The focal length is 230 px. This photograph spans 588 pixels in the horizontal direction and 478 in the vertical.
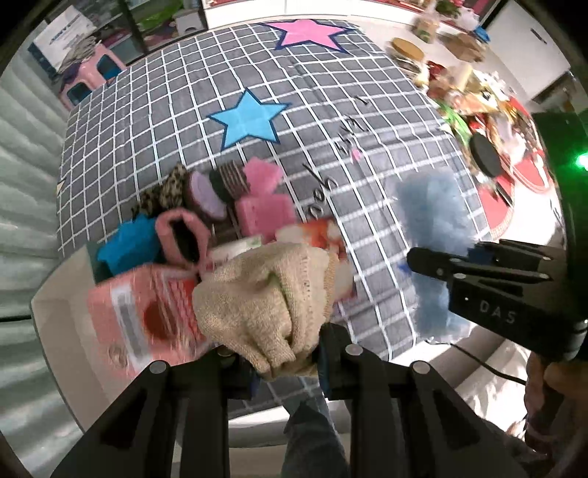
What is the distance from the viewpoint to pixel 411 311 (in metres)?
0.279

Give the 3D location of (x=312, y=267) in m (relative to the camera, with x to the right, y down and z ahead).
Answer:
(0.010, 0.007, 0.091)

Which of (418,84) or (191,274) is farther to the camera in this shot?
(418,84)

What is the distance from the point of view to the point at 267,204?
25.0 cm

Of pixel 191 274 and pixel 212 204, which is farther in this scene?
pixel 212 204

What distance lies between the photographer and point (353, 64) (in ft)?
1.095

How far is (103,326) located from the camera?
0.124 meters

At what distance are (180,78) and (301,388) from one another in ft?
1.875

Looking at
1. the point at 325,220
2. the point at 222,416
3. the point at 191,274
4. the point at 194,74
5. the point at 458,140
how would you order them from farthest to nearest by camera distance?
the point at 458,140, the point at 194,74, the point at 325,220, the point at 191,274, the point at 222,416

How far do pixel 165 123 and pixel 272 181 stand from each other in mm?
231

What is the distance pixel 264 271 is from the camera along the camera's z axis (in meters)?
0.085

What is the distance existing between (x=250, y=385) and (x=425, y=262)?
13.4cm

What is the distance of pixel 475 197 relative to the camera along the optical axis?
312 millimetres

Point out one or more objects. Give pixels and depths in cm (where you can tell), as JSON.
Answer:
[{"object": "pink stool", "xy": [92, 77]}, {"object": "orange-and-white pack", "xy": [316, 235], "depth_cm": 22.5}, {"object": "pink box", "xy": [129, 313], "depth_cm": 12.7}]

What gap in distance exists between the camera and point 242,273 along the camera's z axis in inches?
3.47

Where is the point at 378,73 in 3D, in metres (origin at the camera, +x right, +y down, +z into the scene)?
(0.187, -0.368, 0.333)

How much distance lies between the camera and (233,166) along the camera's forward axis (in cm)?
23.1

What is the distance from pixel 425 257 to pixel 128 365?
23.0cm
